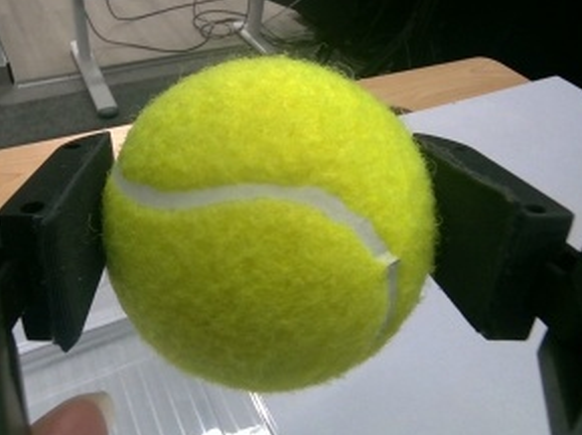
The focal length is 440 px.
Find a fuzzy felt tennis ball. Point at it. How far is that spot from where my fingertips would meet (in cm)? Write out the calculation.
Where the fingertips would meet: at (250, 182), depth ~ 10.8 cm
Fuzzy felt tennis ball: at (268, 222), depth ~ 7.4 cm
Forward = object depth - fingertip depth = 7.4 - 10.8 = -3.4 cm
Right of the fingertips ~ 0.2 cm
Down from the fingertips ~ 0.8 cm
Total distance = sqrt(forward**2 + right**2 + down**2) = sqrt((-3.4)**2 + 0.2**2 + 0.8**2) = 3.5 cm
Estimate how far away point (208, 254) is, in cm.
7.6
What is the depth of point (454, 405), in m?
0.247
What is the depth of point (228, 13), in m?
2.317
